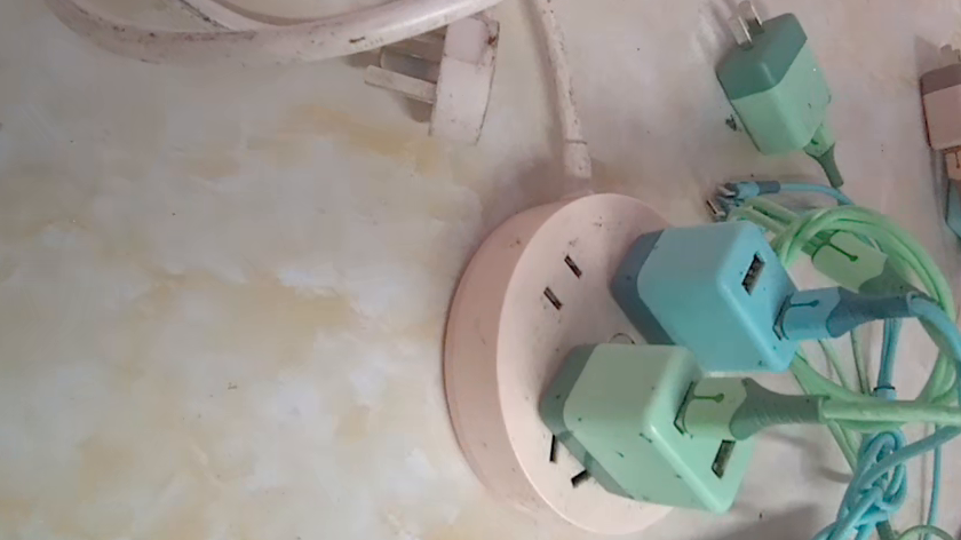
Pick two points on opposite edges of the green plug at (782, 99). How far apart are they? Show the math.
Real span ≈ 4.5 cm
Edges: (733, 119), (826, 83)
Span in pixels = √((826 − 733)² + (119 − 83)²) = 100 px
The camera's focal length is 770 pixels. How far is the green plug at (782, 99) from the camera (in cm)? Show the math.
Depth = focal length × real span ÷ span in pixels = 770 × 4.5 ÷ 100 = 34.6 cm
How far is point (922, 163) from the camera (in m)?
0.464
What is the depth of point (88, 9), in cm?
17.0
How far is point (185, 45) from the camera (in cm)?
19.5
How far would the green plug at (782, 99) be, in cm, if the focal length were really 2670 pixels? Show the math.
Depth = focal length × real span ÷ span in pixels = 2670 × 4.5 ÷ 100 = 120.2 cm
